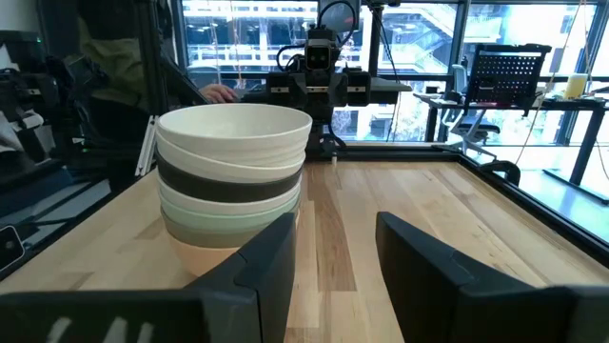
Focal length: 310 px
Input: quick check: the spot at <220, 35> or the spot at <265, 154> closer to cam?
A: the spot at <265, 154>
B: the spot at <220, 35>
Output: A
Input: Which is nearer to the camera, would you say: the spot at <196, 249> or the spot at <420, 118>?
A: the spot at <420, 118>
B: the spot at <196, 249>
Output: B
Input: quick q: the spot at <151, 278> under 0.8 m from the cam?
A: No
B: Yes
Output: B
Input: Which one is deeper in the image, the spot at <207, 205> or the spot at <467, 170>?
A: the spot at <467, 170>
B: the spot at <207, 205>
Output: A
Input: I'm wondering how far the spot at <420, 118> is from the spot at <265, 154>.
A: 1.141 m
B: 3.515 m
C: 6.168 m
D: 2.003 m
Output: B
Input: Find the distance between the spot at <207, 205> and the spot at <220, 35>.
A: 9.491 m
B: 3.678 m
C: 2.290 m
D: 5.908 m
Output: B
